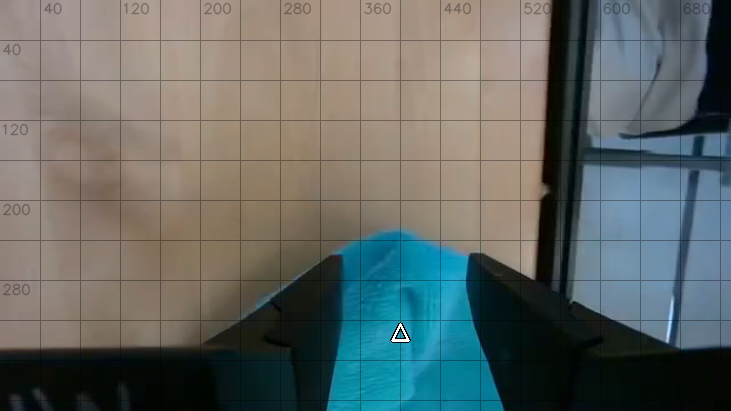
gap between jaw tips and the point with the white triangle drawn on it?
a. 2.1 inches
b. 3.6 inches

a

